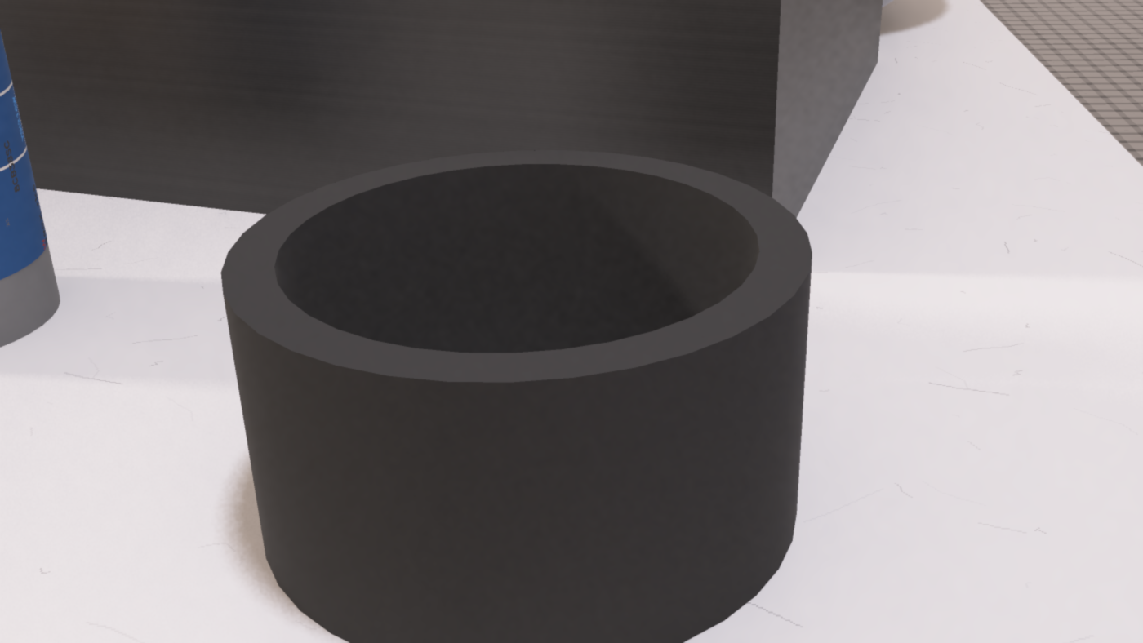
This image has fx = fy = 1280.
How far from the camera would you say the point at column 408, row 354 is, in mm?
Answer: about 169 mm
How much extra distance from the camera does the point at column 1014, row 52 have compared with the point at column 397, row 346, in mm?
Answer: about 312 mm
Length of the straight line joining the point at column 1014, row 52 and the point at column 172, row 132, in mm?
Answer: about 311 mm
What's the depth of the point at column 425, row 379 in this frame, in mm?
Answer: about 163 mm
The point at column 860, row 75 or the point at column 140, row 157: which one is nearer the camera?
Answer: the point at column 140, row 157
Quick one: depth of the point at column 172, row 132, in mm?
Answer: about 351 mm
